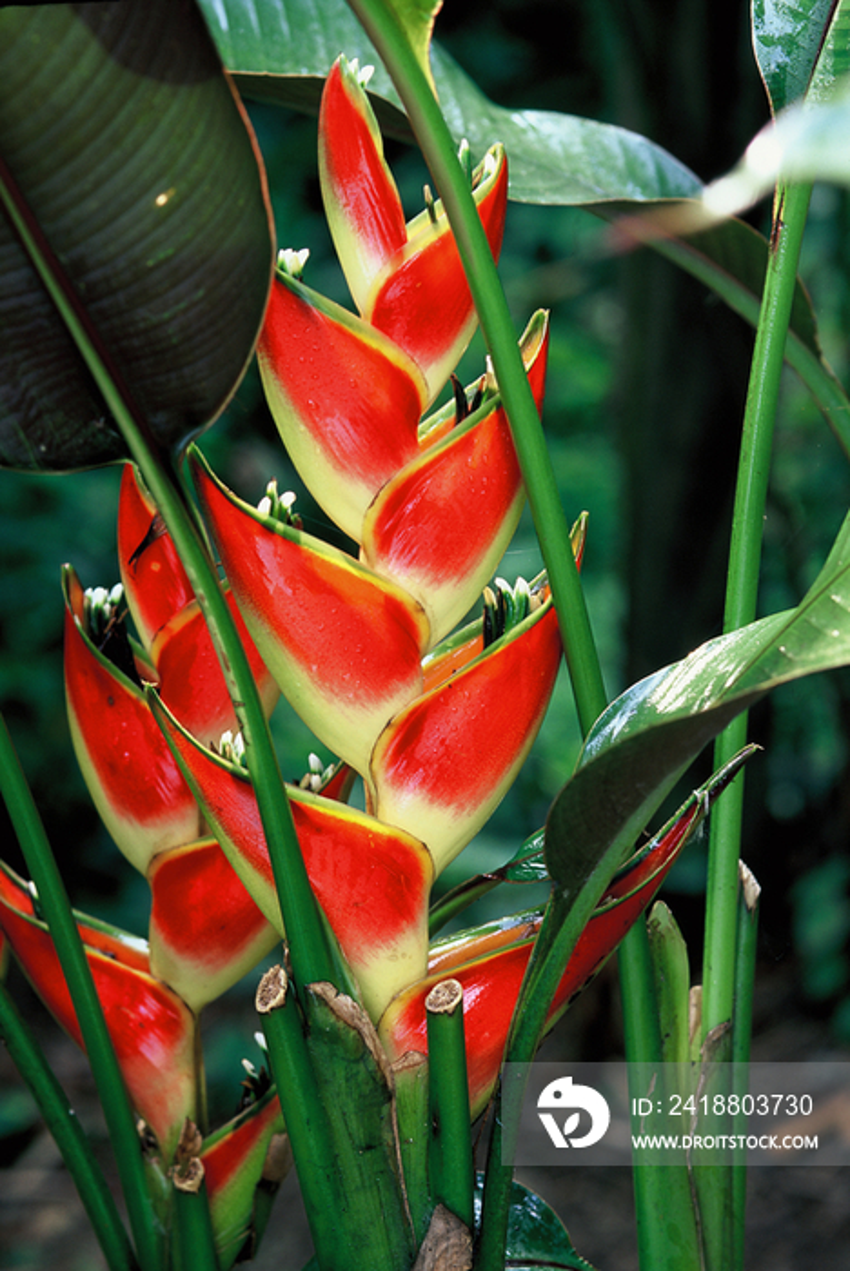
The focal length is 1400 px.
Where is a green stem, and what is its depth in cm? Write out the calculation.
Location: (747, 585)
Opposite edges: (703, 1035), (790, 186)
Apparent size = sqrt((790 - 703)^2 + (1035 - 186)^2) = 853 px
Actual size ≈ 35.1 cm
Distance = focal length * actual size / apparent size = 1400 * 35.1 / 853 = 57.6 cm
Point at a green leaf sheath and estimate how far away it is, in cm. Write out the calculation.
Location: (449, 1103)
Opposite edges: (444, 983), (467, 1226)
Apparent size = sqrt((467 - 444)^2 + (1226 - 983)^2) = 244 px
Actual size ≈ 8.7 cm
Distance = focal length * actual size / apparent size = 1400 * 8.7 / 244 = 49.9 cm
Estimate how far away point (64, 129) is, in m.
0.434
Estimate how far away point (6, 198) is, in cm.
44.3
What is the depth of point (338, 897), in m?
0.505
